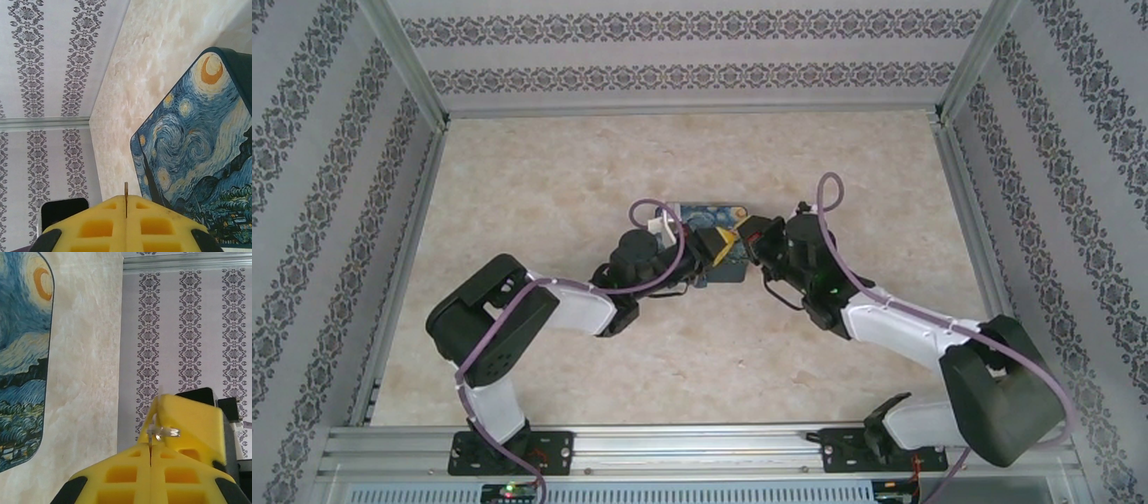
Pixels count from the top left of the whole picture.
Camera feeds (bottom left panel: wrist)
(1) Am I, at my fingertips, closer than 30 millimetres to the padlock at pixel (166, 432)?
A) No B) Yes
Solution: B) Yes
